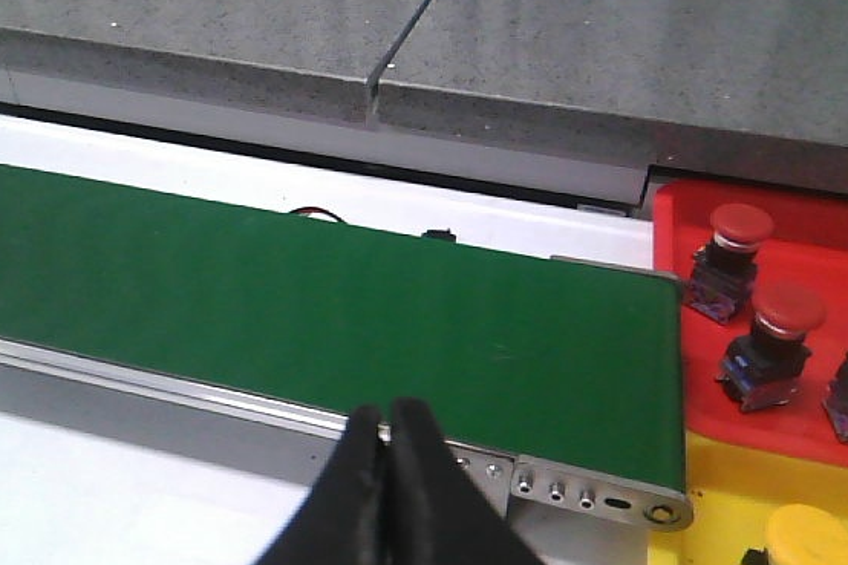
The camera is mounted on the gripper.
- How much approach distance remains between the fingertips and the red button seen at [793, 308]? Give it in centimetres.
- Around 28.8 centimetres forward.
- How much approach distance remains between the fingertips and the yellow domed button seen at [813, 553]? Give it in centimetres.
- Around 15.3 centimetres forward.
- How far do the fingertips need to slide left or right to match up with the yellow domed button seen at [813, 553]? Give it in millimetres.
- Estimate: 173 millimetres to the right.
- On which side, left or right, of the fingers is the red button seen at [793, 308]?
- That's right.
